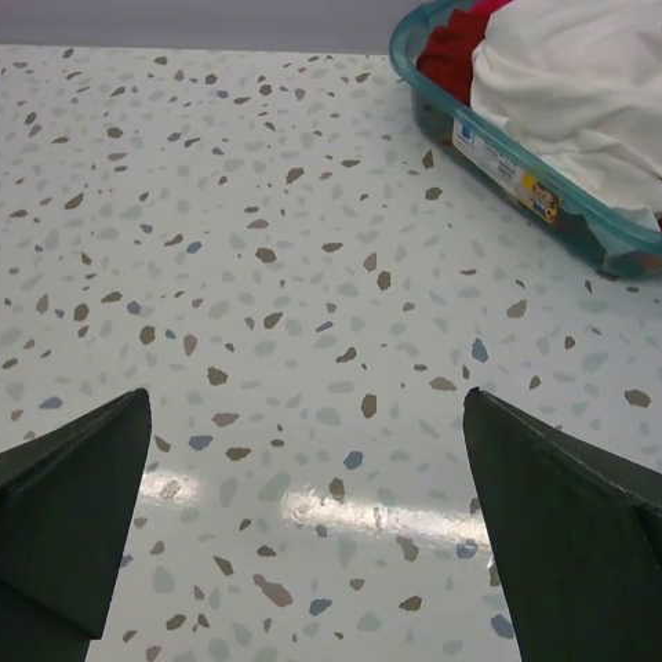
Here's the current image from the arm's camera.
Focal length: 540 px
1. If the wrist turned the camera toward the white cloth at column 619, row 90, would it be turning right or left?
right
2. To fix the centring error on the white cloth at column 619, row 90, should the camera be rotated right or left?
right
